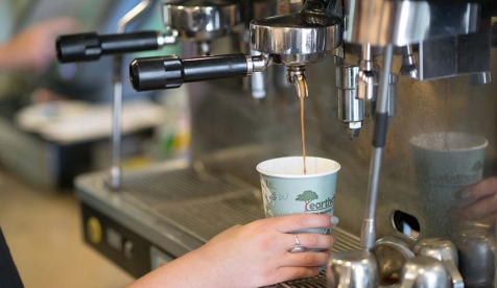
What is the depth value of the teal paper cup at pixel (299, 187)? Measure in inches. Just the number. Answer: 48.4
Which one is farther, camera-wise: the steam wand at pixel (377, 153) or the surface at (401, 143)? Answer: surface at (401, 143)
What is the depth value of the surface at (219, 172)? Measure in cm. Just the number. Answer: 176.3
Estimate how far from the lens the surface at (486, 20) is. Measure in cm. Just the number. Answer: 116.8
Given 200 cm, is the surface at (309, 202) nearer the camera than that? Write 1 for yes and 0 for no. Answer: 1
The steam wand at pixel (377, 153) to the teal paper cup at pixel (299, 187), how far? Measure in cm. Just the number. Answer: 14.9
